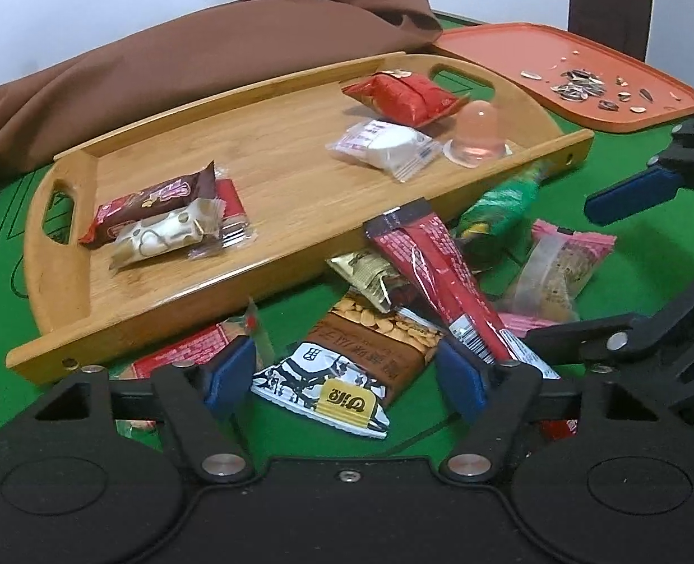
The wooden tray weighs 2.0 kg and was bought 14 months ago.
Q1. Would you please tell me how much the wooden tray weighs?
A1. The wooden tray weighs 2.0 kg.

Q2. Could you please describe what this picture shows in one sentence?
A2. A black gripper with blue pads is in front of assorted wrapped snacks, some on a wooden tray and others on a green surface, with an orange tray holding small scattered pieces in the background.

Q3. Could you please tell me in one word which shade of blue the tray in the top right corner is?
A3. Orange

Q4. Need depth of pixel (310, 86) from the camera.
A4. 37.9 cm.

